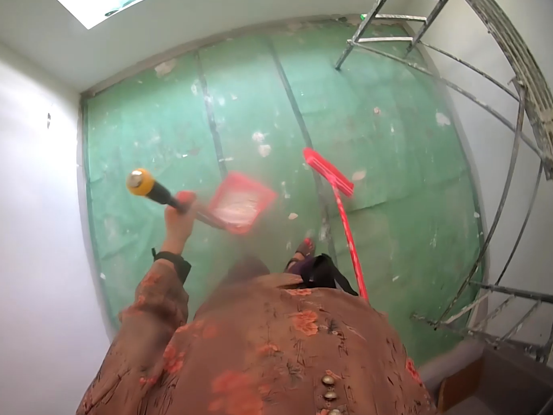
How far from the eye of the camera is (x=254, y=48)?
1.425 metres

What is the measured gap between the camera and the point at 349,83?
1428 millimetres

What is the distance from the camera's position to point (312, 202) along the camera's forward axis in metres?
1.358

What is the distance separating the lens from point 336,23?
1.472m

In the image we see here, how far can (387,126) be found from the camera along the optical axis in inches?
54.80

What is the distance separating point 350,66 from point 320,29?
386 mm

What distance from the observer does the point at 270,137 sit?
139.7 centimetres

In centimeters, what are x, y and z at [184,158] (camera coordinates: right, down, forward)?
(-55.1, -29.6, 139.5)

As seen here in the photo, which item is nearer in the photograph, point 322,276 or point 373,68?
point 322,276

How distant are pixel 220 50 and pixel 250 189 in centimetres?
105.7

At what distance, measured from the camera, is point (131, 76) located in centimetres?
143.1

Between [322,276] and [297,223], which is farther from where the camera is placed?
[297,223]

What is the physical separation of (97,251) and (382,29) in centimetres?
264.3

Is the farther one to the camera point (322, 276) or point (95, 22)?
point (95, 22)

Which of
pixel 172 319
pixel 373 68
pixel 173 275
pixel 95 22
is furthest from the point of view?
pixel 373 68

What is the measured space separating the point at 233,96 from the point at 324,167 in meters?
0.755

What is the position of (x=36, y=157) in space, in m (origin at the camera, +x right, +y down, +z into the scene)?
(-1.593, -0.352, 1.039)

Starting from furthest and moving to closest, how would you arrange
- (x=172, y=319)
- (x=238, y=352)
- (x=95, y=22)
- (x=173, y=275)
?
(x=95, y=22) > (x=173, y=275) > (x=172, y=319) > (x=238, y=352)

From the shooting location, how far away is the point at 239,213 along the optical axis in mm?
1156

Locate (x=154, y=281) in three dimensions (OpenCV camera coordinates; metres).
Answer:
(-0.227, 0.141, 0.411)

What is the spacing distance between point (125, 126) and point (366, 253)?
1.768 meters

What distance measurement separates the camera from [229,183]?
117.3 centimetres

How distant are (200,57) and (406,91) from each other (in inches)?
57.03
